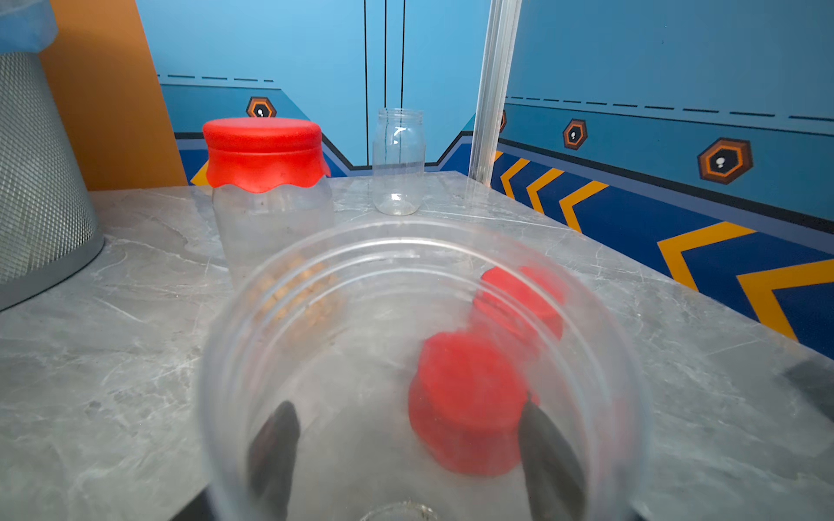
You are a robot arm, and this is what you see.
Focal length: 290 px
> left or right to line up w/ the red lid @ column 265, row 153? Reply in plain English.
To grasp the red lid @ column 265, row 153, the jaws have to slide left.
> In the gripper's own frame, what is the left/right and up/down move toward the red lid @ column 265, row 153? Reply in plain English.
The in-plane displacement from the gripper axis to the red lid @ column 265, row 153 amounts to 78 mm to the left and 63 mm up.
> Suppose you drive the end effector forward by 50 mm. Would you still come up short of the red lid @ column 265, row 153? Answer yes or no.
Yes
